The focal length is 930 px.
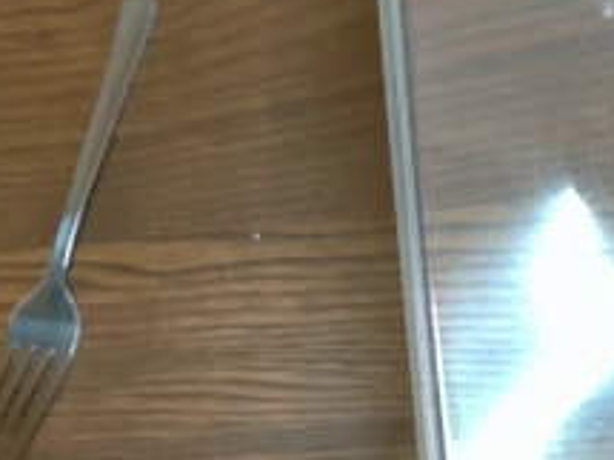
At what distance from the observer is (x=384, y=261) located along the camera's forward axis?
1.075ft

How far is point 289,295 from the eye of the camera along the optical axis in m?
0.326

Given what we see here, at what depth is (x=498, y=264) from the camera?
1.064 feet

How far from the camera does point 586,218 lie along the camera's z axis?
12.89 inches

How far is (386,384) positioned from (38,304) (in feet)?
0.406

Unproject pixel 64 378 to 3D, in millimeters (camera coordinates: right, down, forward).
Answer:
(-81, 51, 321)

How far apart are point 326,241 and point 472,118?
0.236 feet

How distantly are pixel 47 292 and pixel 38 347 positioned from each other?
0.019 meters

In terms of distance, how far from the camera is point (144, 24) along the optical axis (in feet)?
1.198

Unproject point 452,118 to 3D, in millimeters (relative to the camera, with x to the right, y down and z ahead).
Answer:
(55, -41, 344)

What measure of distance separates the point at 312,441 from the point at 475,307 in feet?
0.238

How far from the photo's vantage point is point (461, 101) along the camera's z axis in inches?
13.64

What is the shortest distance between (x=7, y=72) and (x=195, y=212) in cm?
9.2

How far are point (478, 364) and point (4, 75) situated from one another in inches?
8.09

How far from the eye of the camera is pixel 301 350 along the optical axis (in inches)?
12.56

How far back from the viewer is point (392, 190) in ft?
1.102

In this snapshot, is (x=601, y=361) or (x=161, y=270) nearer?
(x=601, y=361)

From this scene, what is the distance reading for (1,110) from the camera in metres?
0.357

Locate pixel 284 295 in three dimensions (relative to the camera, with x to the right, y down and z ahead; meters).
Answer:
(-0.007, 0.023, 0.326)
